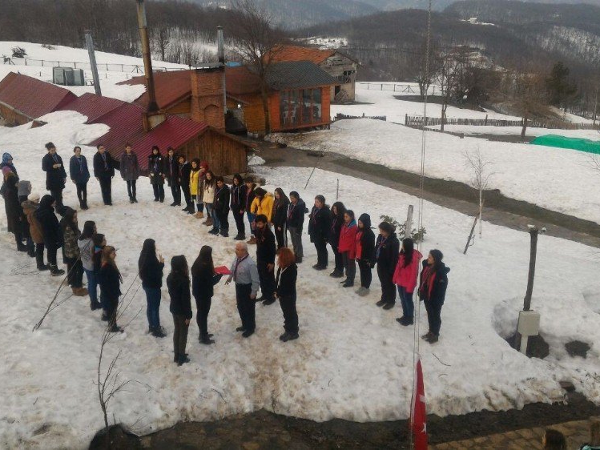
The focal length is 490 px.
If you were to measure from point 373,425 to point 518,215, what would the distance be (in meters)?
13.2

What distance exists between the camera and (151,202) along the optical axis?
14.2 m

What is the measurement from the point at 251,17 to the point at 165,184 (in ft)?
63.0

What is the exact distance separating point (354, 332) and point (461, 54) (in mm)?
66430

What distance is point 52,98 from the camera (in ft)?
85.1

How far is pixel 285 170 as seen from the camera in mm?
23319

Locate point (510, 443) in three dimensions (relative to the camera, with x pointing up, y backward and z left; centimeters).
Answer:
(-294, -678, -283)

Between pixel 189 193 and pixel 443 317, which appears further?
pixel 189 193

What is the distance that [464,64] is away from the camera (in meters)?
68.3

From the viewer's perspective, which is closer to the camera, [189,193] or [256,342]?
[256,342]

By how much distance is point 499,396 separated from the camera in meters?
7.58

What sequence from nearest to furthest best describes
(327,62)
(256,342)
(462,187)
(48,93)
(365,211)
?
(256,342)
(365,211)
(462,187)
(48,93)
(327,62)

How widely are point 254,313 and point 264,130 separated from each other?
23666mm

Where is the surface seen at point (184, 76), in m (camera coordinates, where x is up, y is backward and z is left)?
(8.12, -26.75, 6.31)

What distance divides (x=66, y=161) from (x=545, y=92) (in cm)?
5091

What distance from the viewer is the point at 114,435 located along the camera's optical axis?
6268 millimetres

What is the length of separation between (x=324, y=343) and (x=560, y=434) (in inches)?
162

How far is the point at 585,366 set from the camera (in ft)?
27.7

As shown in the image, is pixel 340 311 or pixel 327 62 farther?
pixel 327 62

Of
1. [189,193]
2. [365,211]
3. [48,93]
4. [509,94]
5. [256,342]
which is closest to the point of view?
[256,342]

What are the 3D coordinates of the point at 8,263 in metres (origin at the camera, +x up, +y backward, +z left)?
(-0.82, -10.17, 6.15)

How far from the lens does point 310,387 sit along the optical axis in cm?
738

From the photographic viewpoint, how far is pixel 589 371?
8.30 metres
